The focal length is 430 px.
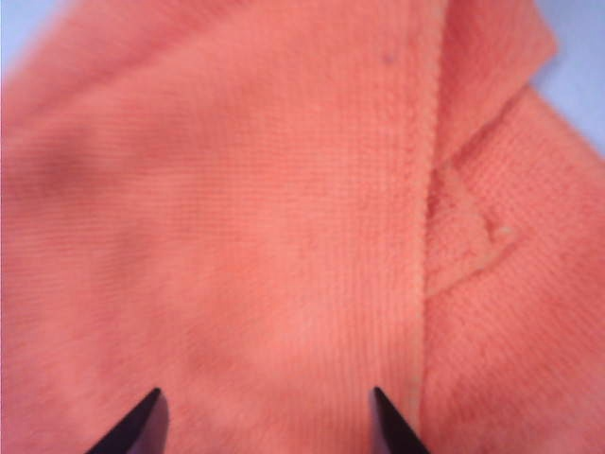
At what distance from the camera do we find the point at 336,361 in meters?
0.119

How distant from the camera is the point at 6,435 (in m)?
0.137

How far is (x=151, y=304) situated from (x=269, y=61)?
0.076 m

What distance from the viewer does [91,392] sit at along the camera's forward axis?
134 mm

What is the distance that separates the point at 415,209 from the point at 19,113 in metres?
0.114

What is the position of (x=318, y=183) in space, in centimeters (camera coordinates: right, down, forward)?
(0.3, -1.1, 11.4)

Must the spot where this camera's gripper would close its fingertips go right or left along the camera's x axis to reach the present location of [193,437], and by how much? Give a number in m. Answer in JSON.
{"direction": "left", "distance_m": 0.026}

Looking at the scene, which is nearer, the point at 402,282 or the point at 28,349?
the point at 402,282

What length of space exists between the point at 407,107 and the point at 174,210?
0.069 m

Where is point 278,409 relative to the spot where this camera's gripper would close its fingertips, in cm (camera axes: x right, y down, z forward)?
(0.0, 1.6, 3.0)

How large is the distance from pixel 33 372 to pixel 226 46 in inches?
4.51

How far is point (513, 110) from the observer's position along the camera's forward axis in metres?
0.103

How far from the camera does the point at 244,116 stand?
11.4 centimetres

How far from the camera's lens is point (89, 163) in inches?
4.77

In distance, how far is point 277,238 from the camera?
118mm

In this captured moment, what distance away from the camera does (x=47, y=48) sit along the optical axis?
118mm

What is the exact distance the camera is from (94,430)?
0.449ft

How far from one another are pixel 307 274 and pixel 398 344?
1.21 inches

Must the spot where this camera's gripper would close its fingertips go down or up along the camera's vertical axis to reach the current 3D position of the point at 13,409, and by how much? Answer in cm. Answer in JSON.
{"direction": "down", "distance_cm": 2.1}

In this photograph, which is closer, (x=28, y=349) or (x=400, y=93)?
(x=400, y=93)

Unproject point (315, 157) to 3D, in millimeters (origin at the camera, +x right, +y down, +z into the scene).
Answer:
(2, -18, 113)

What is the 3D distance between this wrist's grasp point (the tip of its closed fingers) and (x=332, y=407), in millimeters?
34

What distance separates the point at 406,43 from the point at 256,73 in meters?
0.038

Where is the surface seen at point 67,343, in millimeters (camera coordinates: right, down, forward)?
(-74, 36, 133)
